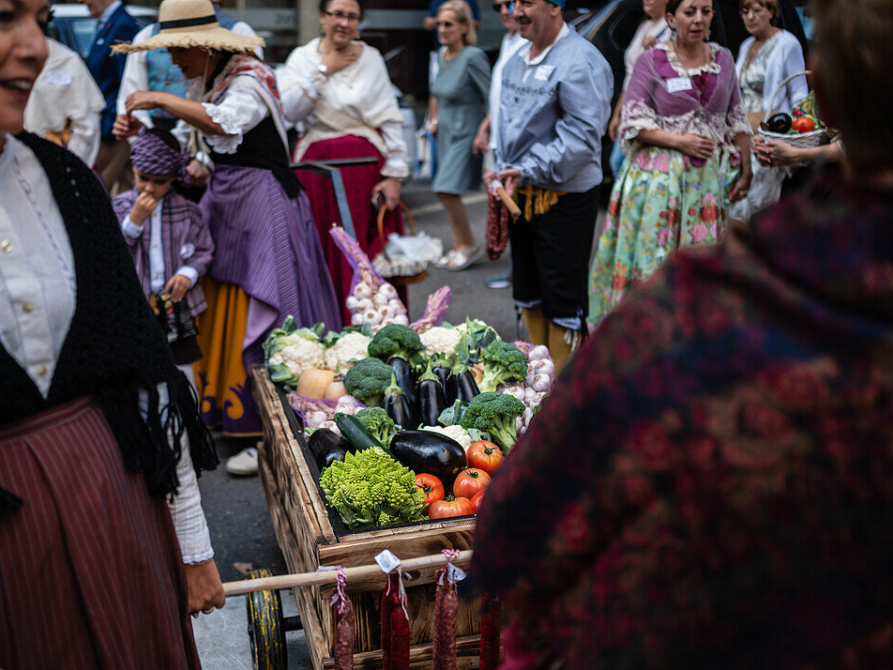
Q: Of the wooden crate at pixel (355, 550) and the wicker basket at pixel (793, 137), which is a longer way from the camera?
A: The wicker basket is the more distant one.
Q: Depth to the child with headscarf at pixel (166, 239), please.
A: 396.4 centimetres, roughly.
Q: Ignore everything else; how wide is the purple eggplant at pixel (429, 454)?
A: roughly 10.4 centimetres
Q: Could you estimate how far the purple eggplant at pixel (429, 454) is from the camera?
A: 303.0 centimetres or so.
